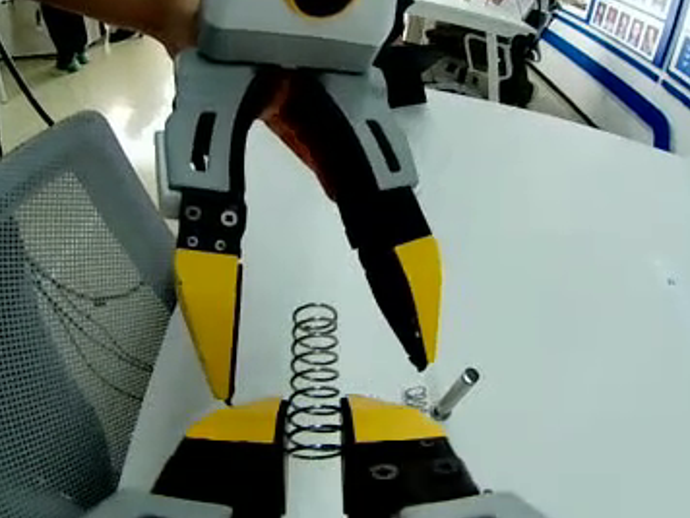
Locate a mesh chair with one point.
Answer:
(22, 311)

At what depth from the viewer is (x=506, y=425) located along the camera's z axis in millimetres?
284

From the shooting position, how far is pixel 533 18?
204.1 centimetres

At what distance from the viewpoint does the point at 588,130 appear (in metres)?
0.76

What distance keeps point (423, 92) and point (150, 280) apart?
22.24 inches

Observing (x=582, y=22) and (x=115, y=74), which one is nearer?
(x=115, y=74)

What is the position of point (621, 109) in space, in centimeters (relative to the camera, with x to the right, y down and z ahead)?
(215.1, -105.2, 246.8)

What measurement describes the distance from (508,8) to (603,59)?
1.19 metres

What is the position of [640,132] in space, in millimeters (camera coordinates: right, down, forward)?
(2137, -807, 2265)

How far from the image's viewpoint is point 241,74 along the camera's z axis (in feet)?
0.48

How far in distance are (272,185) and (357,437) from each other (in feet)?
1.28

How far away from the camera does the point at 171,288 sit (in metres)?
0.34

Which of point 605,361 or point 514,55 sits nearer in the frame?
point 605,361

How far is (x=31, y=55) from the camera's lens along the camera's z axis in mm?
2591

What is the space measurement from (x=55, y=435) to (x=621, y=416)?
460 millimetres

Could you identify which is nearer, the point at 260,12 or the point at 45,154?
the point at 260,12

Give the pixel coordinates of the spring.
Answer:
(311, 385)

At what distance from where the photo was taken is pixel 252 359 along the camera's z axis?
29.6cm

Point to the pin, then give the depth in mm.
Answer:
(450, 392), 264 mm

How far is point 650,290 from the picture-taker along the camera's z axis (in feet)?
1.37
